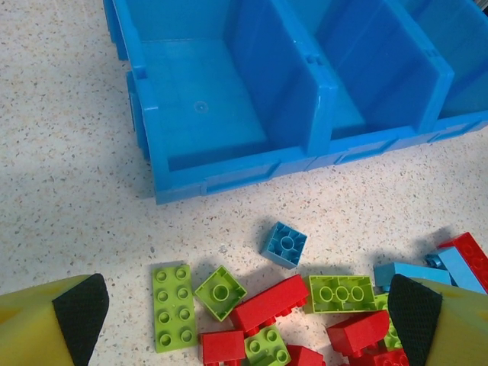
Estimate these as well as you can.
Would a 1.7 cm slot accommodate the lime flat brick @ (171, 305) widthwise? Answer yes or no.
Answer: No.
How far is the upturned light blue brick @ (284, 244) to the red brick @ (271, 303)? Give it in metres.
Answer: About 0.061 m.
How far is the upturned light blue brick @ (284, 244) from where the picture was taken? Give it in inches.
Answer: About 11.1 in.
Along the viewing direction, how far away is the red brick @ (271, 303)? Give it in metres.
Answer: About 0.238 m.
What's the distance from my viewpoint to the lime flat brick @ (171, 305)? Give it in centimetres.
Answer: About 23.9 cm.
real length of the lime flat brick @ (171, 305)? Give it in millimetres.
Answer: About 63 mm.
